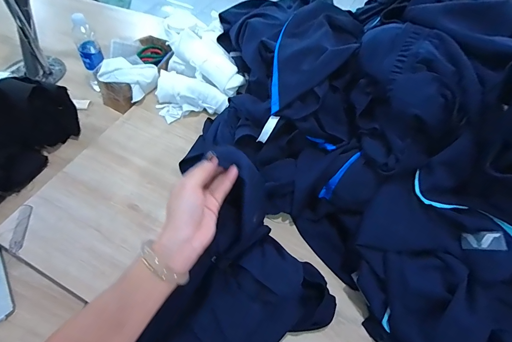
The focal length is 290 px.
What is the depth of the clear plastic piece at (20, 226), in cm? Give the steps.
Endpoints: (27, 204), (13, 253)
True size ≈ 10.3 cm
Apparent size = √((27 − 13)² + (253 − 204)²) = 51 px
Depth = focal length × true size / apparent size = 290 × 10.3 / 51 = 58.6 cm
